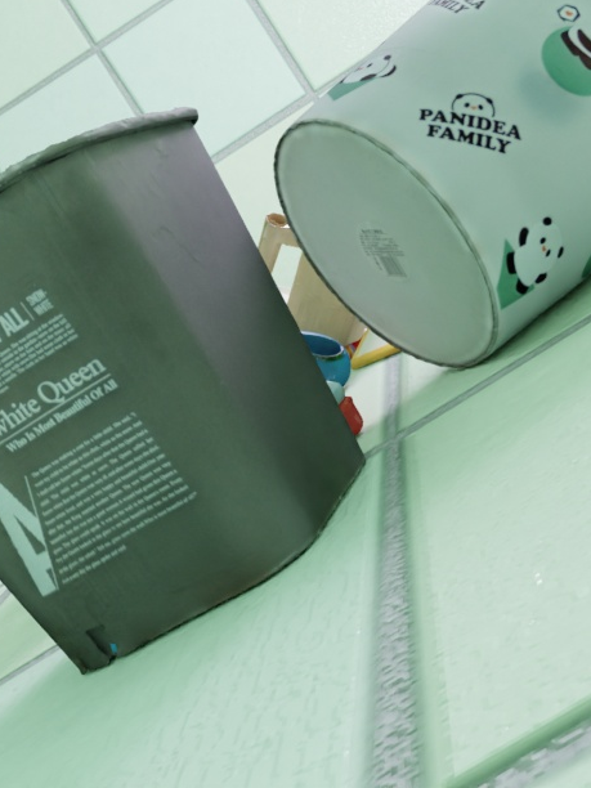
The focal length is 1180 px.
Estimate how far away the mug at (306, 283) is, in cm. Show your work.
Edges: (262, 228), (352, 351)
Physical size ≈ 13.8 cm
Apparent size = sqrt((352 - 262)^2 + (351 - 228)^2) = 152 px
Depth = focal length * physical size / apparent size = 1180 * 13.8 / 152 = 107.1 cm
